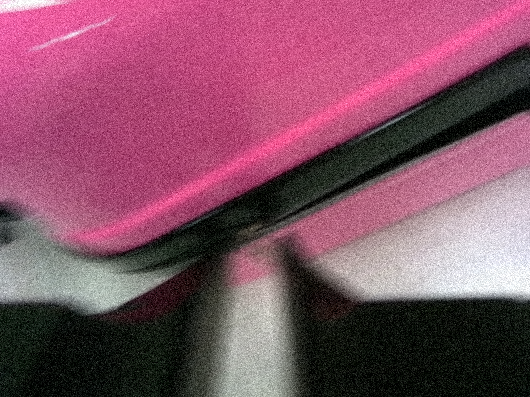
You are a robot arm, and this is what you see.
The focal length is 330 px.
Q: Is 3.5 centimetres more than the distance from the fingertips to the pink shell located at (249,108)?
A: no
